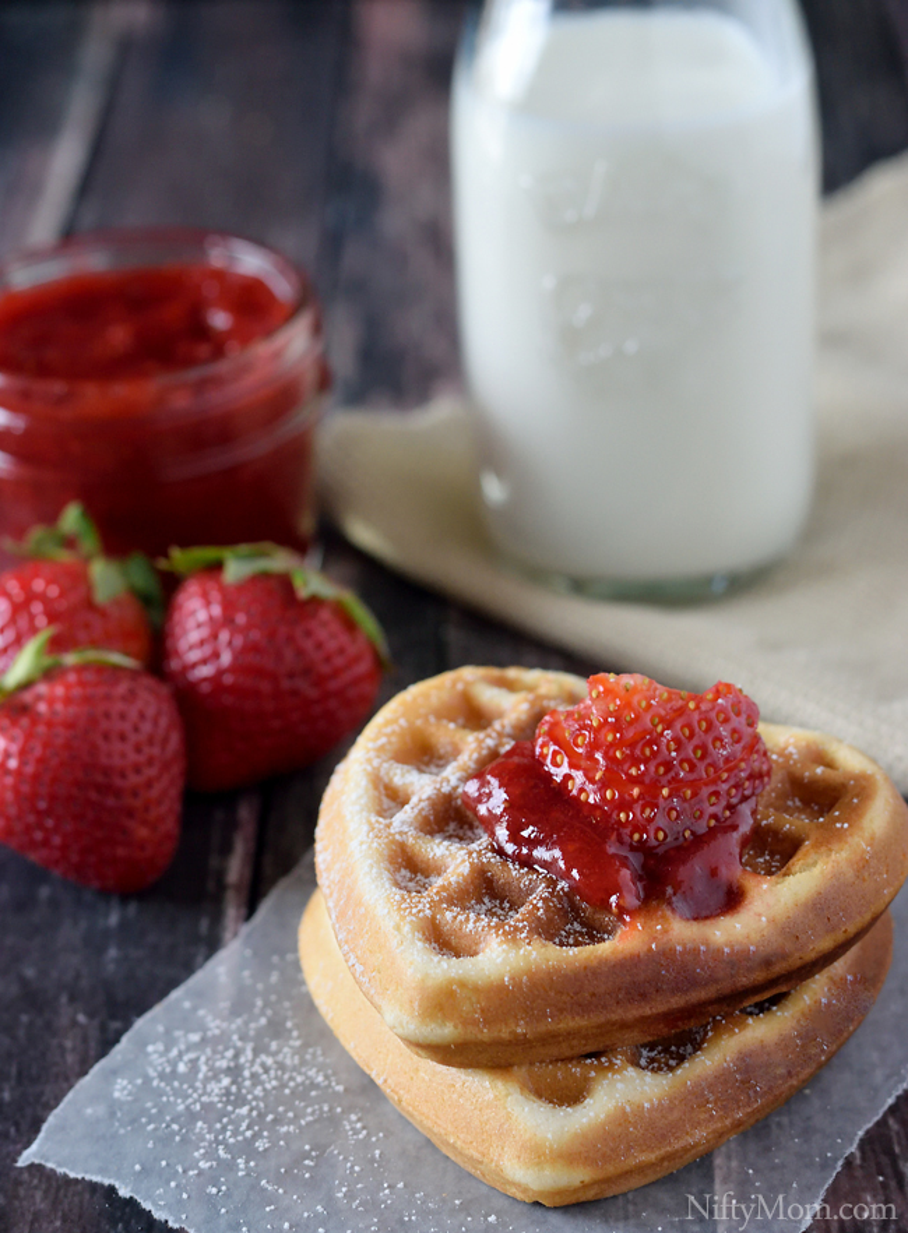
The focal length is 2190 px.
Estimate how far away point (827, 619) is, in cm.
50.1
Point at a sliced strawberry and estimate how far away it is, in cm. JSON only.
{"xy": [655, 757], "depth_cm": 35.0}
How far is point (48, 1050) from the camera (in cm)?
39.9
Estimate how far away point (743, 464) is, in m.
0.498
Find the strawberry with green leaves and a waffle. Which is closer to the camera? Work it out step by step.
Strawberry with green leaves: pixel (264, 661), depth ≈ 43.9 cm
Waffle: pixel (602, 1089), depth ≈ 34.9 cm
Comparison: 34.9 < 43.9
Closer: waffle
